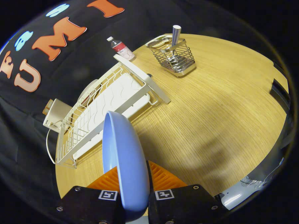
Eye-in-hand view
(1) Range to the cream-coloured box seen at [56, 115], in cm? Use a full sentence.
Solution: Seen from the camera, the cream-coloured box seen at [56, 115] lies at a depth of 41.0 cm.
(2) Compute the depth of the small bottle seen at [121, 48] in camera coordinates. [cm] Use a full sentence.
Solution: The estimated depth of the small bottle seen at [121, 48] from the camera is 40.9 cm.
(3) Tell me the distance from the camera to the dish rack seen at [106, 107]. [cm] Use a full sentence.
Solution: The image puts the dish rack seen at [106, 107] at a depth of 36.0 cm.
